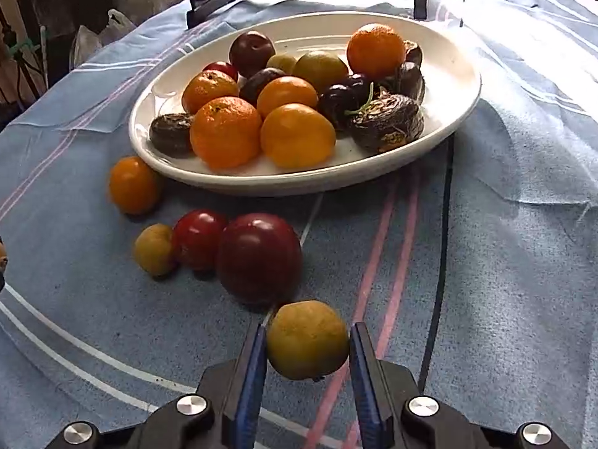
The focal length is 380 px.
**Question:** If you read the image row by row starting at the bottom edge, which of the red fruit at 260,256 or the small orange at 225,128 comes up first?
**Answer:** The red fruit

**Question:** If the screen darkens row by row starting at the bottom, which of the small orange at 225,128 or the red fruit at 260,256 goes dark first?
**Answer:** The red fruit

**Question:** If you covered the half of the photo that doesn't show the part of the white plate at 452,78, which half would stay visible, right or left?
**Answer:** Right

